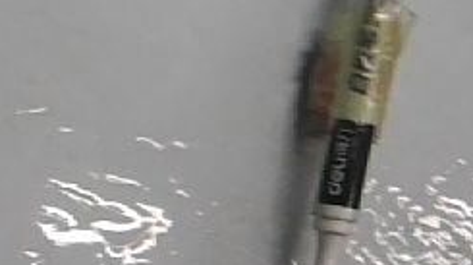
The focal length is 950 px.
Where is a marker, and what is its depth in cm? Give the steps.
Location: (365, 76)
Opposite edges: (336, 85), (389, 95)
Size in pixels = √((389 - 336)² + (95 - 85)²) = 54 px
Actual size ≈ 1.8 cm
Distance = focal length × actual size / size in pixels = 950 × 1.8 / 54 = 31.7 cm
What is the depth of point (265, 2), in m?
0.32
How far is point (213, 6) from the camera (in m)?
0.32
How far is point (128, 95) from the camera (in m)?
0.31
